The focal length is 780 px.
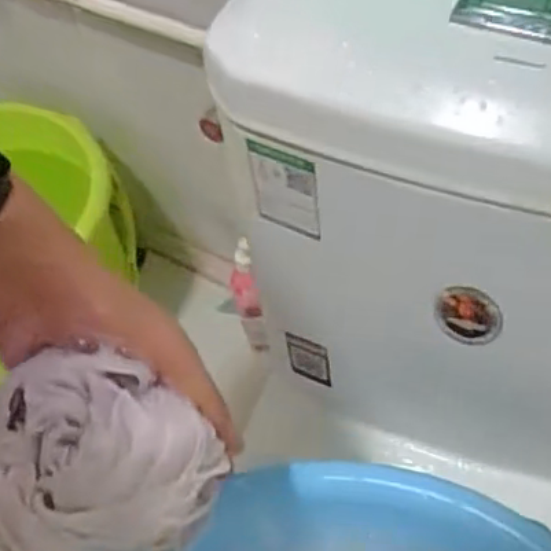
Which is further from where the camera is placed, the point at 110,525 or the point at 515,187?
the point at 515,187

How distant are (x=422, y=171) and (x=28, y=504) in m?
0.25

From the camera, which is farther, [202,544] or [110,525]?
[202,544]

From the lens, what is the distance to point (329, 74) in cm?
42.1

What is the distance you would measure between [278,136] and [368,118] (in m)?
0.06

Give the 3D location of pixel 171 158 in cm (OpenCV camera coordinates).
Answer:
(-13.1, -14.7, 108.0)

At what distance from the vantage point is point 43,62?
1113 millimetres

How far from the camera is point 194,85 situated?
3.120ft

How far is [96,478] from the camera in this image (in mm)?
336

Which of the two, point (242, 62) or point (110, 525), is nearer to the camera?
point (110, 525)

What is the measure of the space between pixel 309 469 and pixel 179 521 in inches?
4.42

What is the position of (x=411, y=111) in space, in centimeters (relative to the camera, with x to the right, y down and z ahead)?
(6.9, -8.0, 40.3)

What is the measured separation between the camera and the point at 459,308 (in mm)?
475

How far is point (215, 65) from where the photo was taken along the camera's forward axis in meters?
0.45

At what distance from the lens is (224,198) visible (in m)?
1.08

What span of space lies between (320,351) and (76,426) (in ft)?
0.99

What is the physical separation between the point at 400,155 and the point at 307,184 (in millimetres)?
74

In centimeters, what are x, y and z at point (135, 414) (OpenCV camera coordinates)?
(-6.1, 6.2, 34.8)

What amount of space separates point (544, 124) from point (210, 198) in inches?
29.35

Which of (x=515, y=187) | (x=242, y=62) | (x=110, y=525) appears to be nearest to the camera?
(x=110, y=525)

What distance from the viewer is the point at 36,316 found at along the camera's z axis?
369 mm

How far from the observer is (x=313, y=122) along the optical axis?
1.403ft

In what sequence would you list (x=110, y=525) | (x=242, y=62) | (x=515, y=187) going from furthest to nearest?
(x=242, y=62) > (x=515, y=187) > (x=110, y=525)
